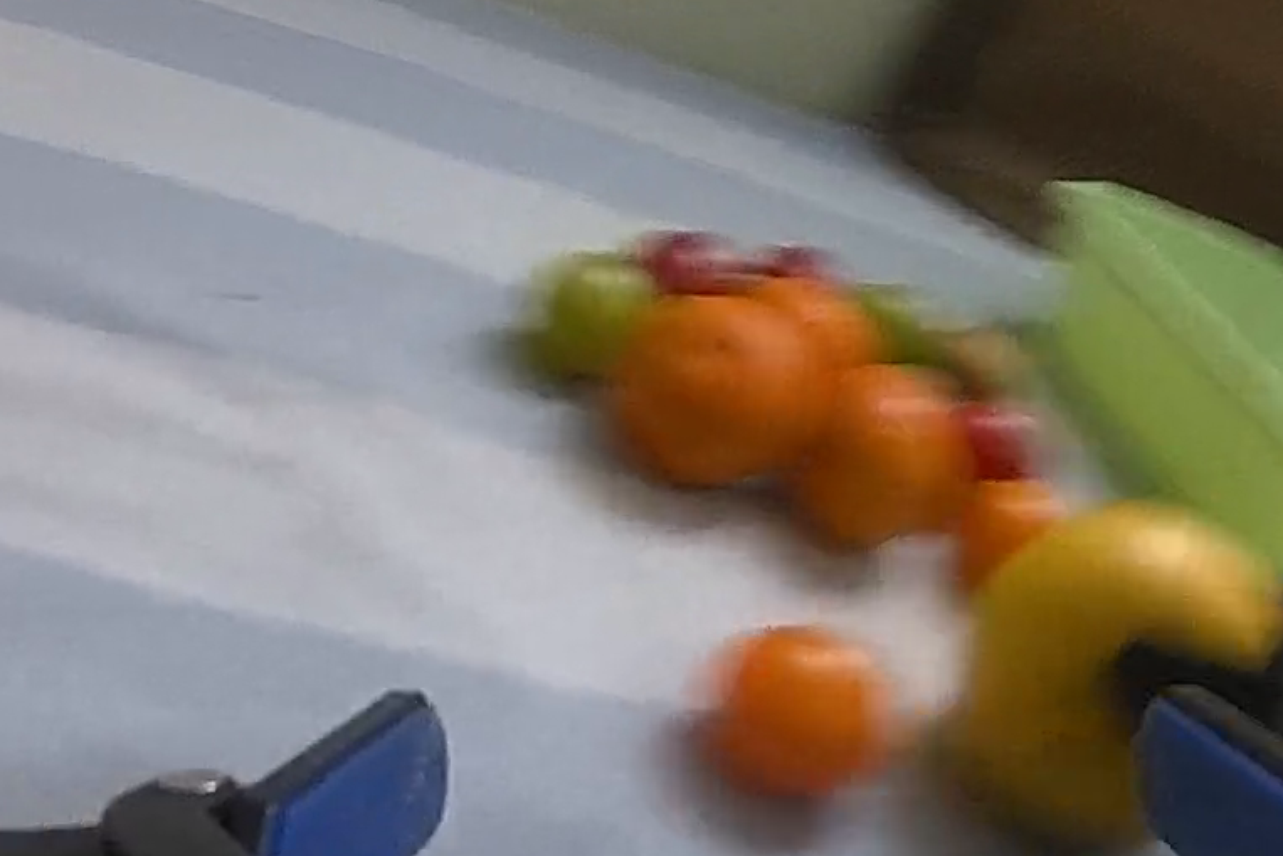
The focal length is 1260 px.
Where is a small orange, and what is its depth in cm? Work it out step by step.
Pixel: (799, 710)
Edges: (708, 686), (894, 750)
Size in the image = √((894 − 708)² + (750 − 686)²) = 197 px
Real size ≈ 3.4 cm
Distance = focal length × real size ÷ size in the image = 1260 × 3.4 ÷ 197 = 21.7 cm
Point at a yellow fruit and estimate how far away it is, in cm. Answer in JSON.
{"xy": [1051, 693], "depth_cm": 22.4}
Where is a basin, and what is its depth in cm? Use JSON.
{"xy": [1270, 407], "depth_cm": 32.1}
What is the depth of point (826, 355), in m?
0.28
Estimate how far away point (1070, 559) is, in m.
0.23
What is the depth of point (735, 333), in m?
0.26
